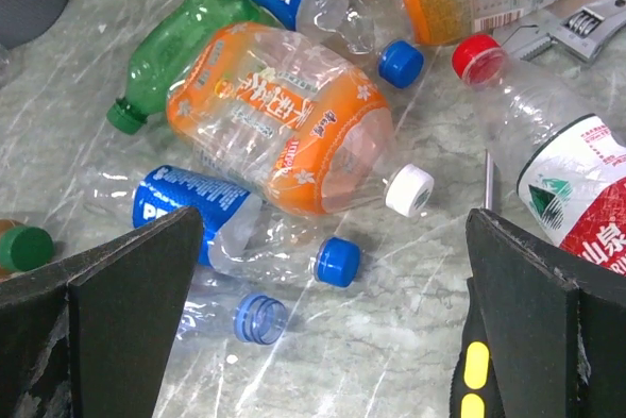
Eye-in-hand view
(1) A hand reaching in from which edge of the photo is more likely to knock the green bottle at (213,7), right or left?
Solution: left
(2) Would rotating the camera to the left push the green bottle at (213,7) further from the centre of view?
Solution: no
